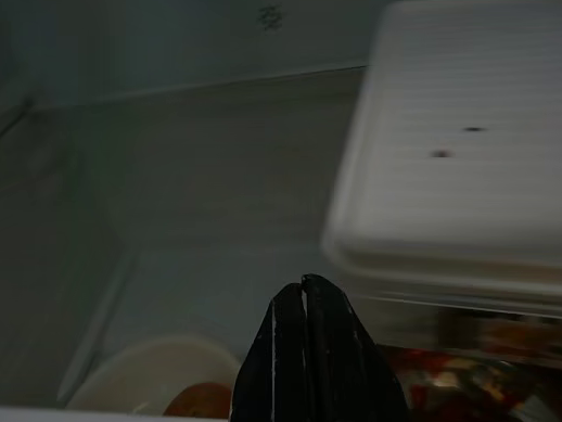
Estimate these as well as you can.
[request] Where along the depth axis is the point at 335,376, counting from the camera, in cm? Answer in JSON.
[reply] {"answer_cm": 7}
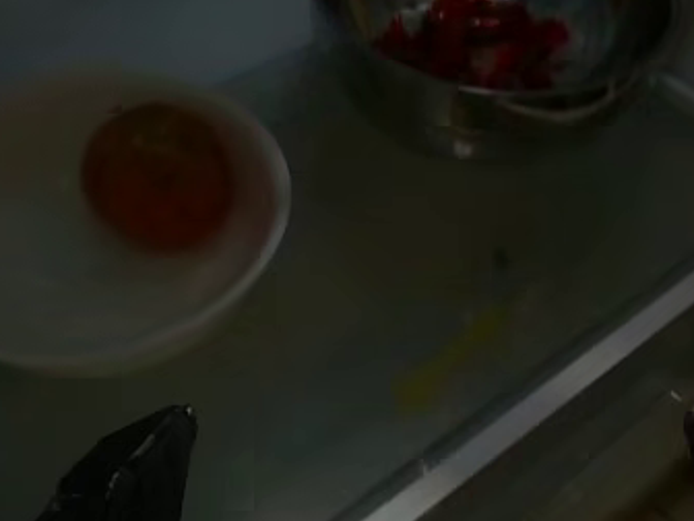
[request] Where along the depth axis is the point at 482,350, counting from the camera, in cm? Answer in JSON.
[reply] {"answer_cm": 41}
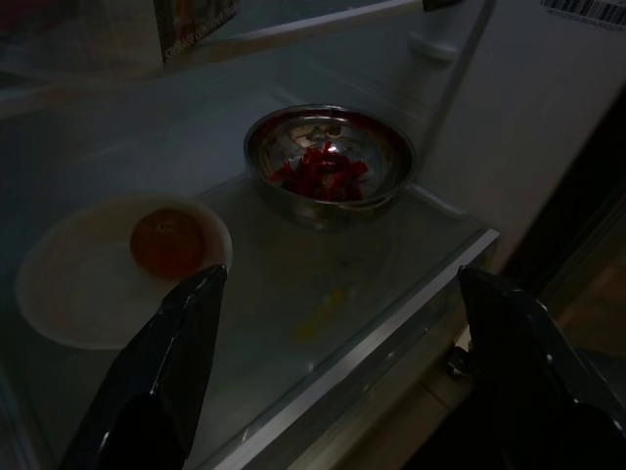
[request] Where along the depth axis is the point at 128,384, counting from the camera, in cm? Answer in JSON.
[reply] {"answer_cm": 6}
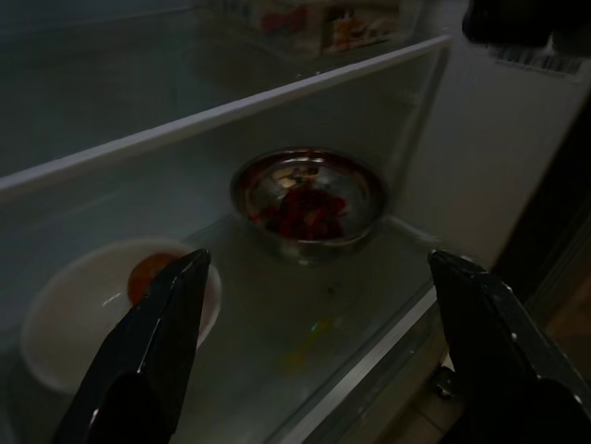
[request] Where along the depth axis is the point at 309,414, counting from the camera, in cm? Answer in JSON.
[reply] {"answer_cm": 33}
